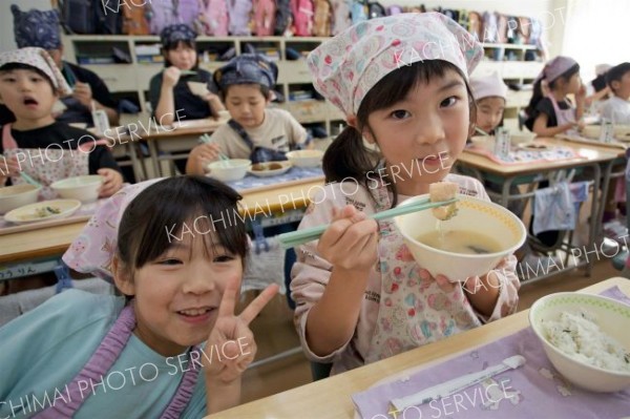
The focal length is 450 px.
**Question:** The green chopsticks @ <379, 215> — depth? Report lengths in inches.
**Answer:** About 20.4 inches.

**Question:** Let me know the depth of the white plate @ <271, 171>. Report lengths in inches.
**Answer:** 48.9 inches, roughly.

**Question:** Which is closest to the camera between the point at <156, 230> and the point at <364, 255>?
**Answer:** That's the point at <364, 255>.

